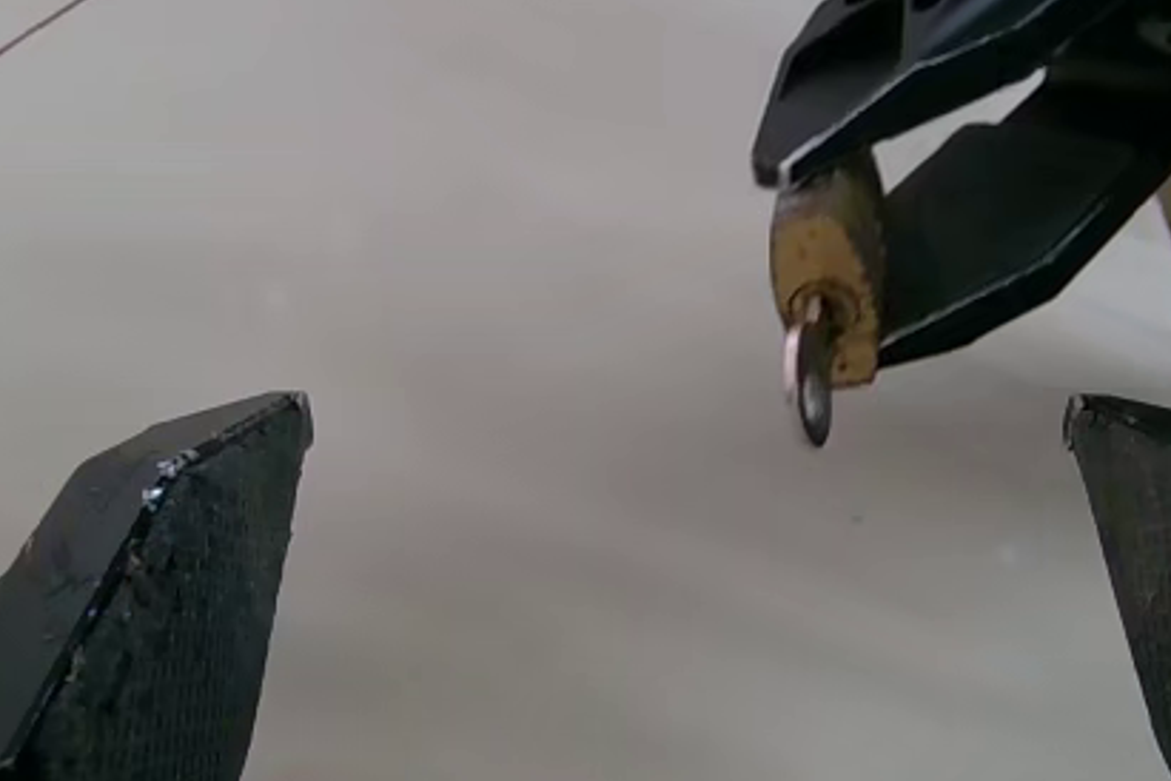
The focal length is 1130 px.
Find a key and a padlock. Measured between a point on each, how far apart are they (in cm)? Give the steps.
Key: at (807, 371), depth ≈ 11.8 cm
Padlock: at (827, 249), depth ≈ 11.5 cm
Offset across the image ≈ 1.3 cm
Depth offset = 11.8 - 11.5 = 0.3 cm
Straight-line distance = sqrt(offset across the image^2 + depth offset^2) = sqrt(1.3^2 + 0.3^2) = 1.3 cm
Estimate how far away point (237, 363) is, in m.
0.227
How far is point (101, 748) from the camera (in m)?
0.062
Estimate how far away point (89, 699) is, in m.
0.062
